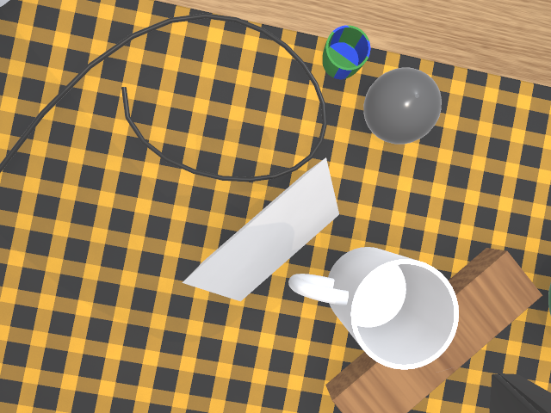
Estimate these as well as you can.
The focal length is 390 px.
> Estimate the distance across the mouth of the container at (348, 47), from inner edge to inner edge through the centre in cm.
3.1cm
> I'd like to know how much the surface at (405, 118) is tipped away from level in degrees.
35°
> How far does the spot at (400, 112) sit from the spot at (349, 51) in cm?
8.4cm
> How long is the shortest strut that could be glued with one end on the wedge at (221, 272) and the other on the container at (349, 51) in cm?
8.2cm
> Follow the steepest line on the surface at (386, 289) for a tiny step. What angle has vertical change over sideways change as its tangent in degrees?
0°
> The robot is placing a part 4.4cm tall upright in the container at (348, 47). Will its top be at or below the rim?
No
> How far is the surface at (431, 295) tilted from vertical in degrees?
0°
